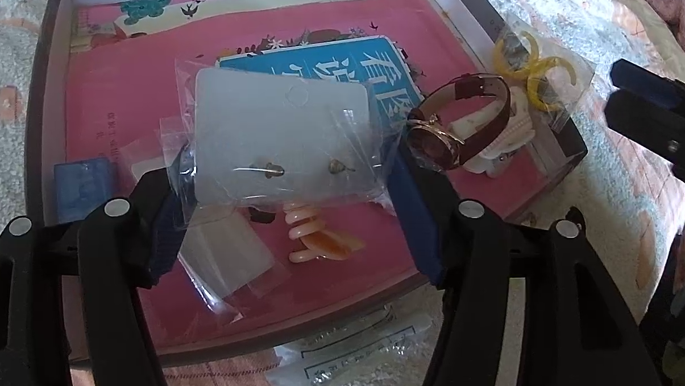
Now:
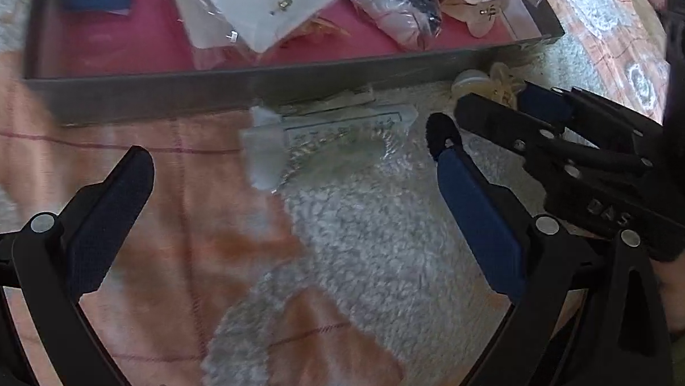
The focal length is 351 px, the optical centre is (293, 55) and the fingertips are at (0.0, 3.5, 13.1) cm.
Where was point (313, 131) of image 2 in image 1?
[331, 365]
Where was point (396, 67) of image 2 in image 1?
[412, 282]
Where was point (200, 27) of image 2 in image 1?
[210, 281]
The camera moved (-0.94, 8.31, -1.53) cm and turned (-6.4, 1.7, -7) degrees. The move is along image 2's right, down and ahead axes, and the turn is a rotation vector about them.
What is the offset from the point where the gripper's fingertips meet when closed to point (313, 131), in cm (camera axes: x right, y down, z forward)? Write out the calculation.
Match in image 1: (331, 365)
Lens distortion: too large to triangulate
Estimated depth ≈ 12.6 cm
Right of the camera = (x - centre x) · depth / focal length = (313 - 293) · 12.6 / 351 = 0.7 cm
Down from the camera = (y - centre y) · depth / focal length = (131 - 55) · 12.6 / 351 = 2.7 cm
Offset = (right, down, depth) - fingertips = (0.7, 2.7, 12.6) - (0.0, 3.5, 13.1) = (0.7, -0.8, -0.5) cm
Would the fingertips close on that exact spot? yes
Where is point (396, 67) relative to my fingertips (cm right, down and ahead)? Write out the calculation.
Match in image 1: (412, 282)
Lens distortion: too large to triangulate
Estimated depth ≈ 14.5 cm
Right of the camera = (x - centre x) · depth / focal length = (396 - 293) · 14.5 / 351 = 4.3 cm
Down from the camera = (y - centre y) · depth / focal length = (67 - 55) · 14.5 / 351 = 0.5 cm
Offset = (right, down, depth) - fingertips = (4.3, 0.5, 14.5) - (0.0, 3.5, 13.1) = (4.3, -3.0, 1.4) cm
Would the fingertips close on that exact spot? no
